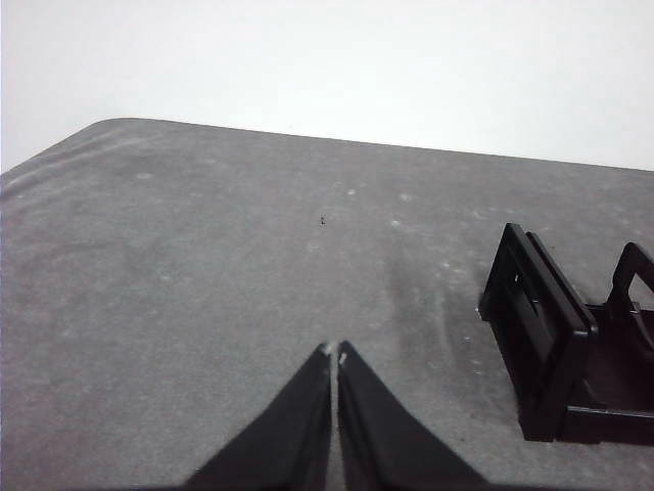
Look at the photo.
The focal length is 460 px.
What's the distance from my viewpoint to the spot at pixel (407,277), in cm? 39.9
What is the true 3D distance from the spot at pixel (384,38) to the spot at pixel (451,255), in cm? 35.6
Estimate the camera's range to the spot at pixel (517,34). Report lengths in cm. 62.7
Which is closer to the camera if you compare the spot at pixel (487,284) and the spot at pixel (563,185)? spot at pixel (487,284)
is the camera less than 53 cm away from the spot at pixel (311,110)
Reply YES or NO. NO
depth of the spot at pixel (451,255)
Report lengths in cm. 44.0
